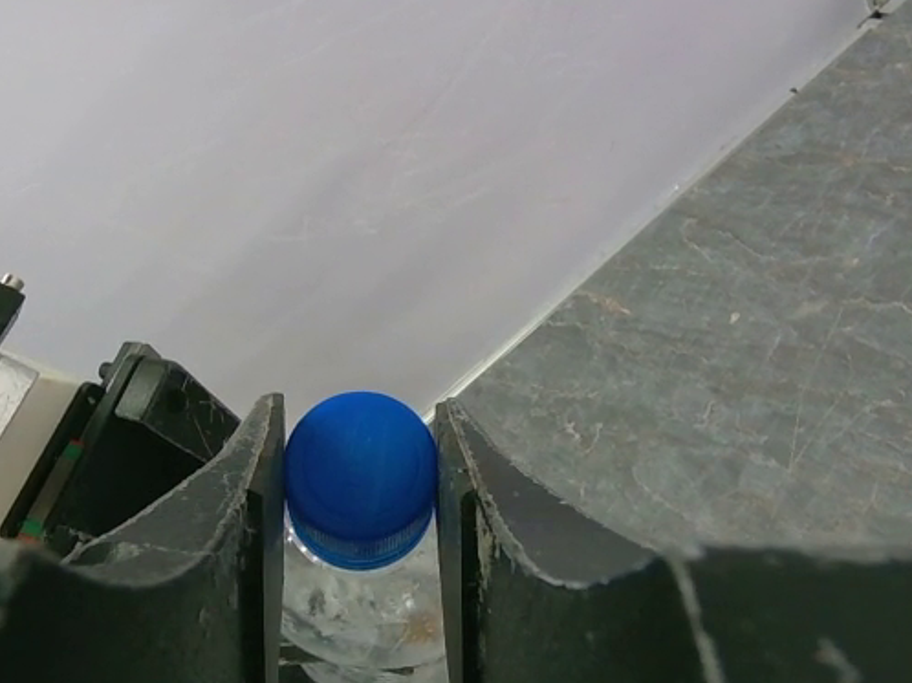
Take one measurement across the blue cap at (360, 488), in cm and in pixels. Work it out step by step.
Physical size ≈ 3.2 cm
Edges: (360, 392), (360, 568)
Size in pixels = 568 - 392 = 176 px
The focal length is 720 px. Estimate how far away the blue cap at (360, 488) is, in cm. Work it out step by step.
Distance from the camera = focal length × physical size / size in pixels = 720 × 3.2 / 176 = 13.1 cm
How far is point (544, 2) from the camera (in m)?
0.62
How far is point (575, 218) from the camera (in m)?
0.72
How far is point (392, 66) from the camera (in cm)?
61.3
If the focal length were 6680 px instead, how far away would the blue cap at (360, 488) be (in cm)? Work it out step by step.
Distance from the camera = focal length × physical size / size in pixels = 6680 × 3.2 / 176 = 121.5 cm
